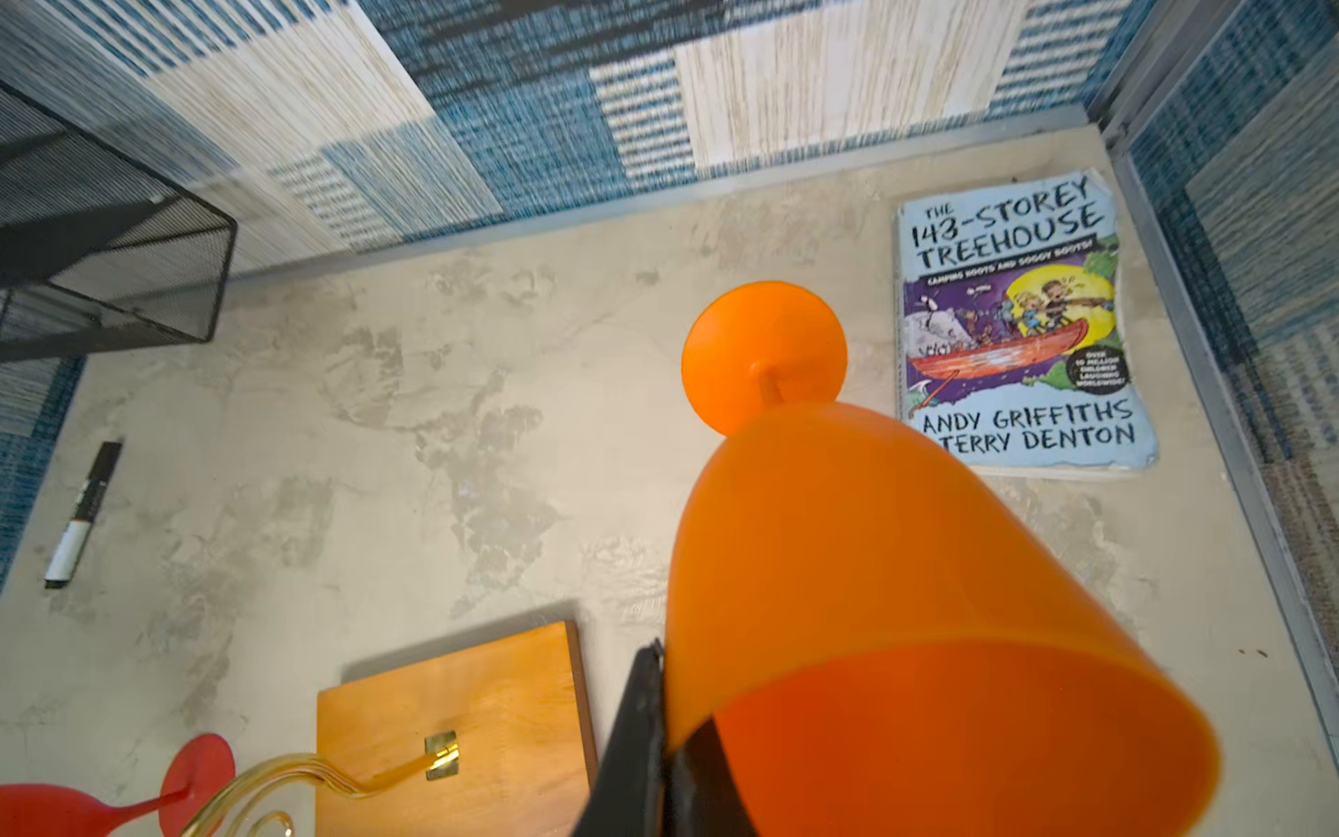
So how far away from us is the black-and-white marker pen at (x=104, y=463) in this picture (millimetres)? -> 520 millimetres
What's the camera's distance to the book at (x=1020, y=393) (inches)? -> 12.1 inches
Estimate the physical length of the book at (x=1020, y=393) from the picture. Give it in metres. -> 0.201 metres
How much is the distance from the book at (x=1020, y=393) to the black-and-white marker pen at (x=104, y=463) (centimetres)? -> 88.0 centimetres
